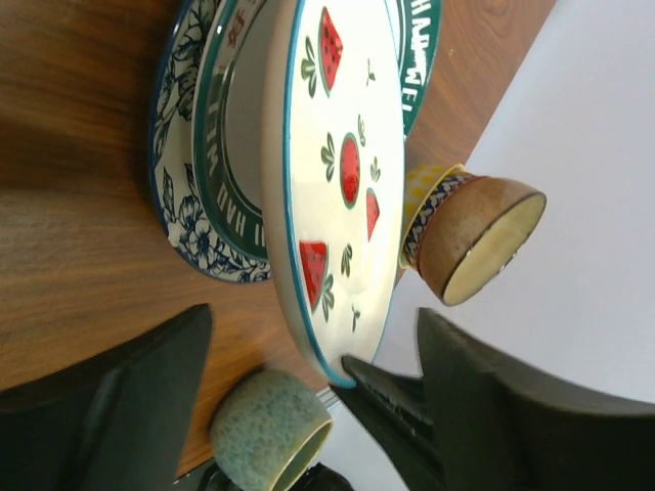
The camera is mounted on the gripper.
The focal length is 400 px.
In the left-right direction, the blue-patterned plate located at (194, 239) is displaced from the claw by six centimetres to the left.
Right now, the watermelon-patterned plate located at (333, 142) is seven centimetres from the gripper tips.
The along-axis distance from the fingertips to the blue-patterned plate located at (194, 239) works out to six centimetres.
